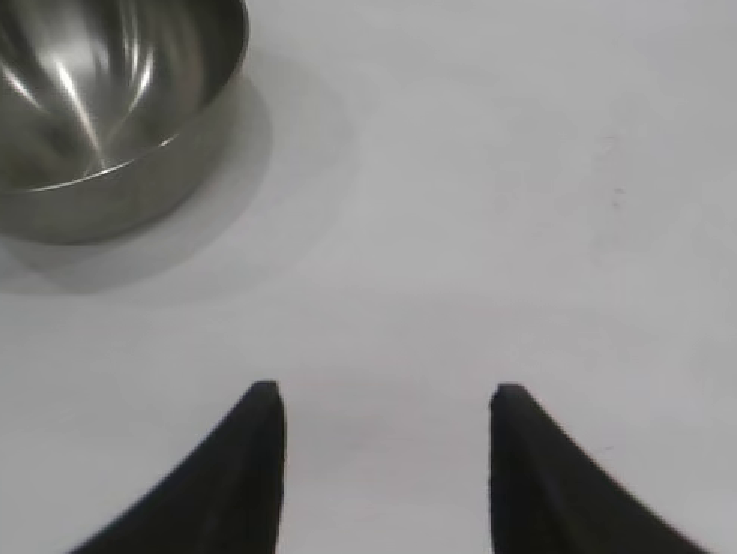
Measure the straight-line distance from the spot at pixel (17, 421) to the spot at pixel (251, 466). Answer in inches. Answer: 12.3 in
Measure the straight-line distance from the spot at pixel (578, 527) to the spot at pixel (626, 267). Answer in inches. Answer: 13.8 in
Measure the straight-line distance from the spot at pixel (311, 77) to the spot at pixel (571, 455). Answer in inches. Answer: 17.5 in
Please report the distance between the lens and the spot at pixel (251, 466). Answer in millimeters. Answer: 96 mm
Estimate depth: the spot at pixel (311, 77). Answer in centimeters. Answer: 51.0 cm
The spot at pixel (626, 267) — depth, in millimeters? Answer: 412 mm
